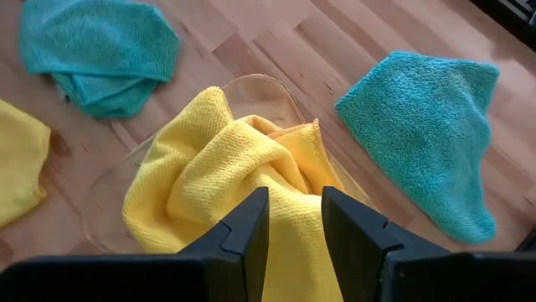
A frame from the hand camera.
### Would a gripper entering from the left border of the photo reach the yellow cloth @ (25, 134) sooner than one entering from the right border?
yes

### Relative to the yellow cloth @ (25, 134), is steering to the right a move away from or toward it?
away from

